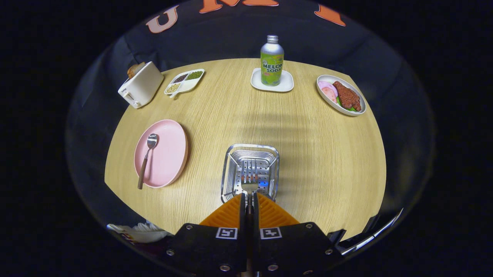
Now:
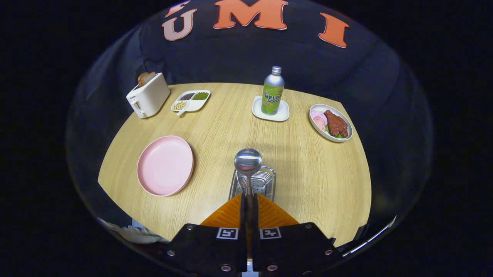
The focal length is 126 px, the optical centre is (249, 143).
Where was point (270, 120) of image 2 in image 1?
[272, 91]
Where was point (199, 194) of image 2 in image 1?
[197, 181]
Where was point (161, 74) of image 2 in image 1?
[151, 62]
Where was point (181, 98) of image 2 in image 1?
[174, 81]
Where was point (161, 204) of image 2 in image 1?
[161, 196]
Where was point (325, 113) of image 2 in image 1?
[334, 84]
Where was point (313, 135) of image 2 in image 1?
[323, 107]
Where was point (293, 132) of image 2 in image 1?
[300, 103]
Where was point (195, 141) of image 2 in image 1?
[189, 122]
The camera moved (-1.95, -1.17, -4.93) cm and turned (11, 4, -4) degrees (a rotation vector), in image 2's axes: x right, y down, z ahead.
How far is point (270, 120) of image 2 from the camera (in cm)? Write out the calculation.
Same point in image 1: (272, 91)
Lens distortion: too large to triangulate
Depth by eye ≈ 43.5 cm
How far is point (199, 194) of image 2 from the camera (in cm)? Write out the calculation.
Same point in image 1: (197, 181)
Lens distortion: too large to triangulate
Depth by eye ≈ 27.9 cm
